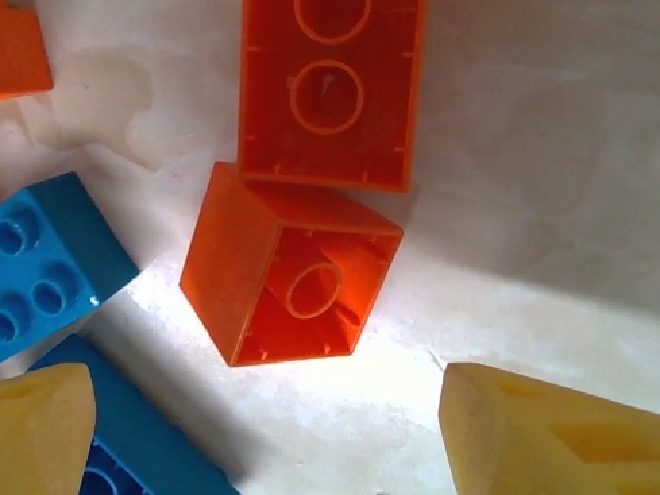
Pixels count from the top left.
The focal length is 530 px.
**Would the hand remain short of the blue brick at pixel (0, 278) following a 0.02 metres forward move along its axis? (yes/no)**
Yes

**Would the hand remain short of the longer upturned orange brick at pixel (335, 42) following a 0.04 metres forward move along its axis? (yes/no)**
No

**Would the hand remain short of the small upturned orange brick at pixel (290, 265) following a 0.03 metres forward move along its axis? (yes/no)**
No

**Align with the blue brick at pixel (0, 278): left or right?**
Left

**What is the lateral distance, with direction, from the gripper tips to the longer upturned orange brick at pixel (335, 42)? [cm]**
Right: 1.2 centimetres

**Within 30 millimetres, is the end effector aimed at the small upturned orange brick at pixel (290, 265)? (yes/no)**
Yes

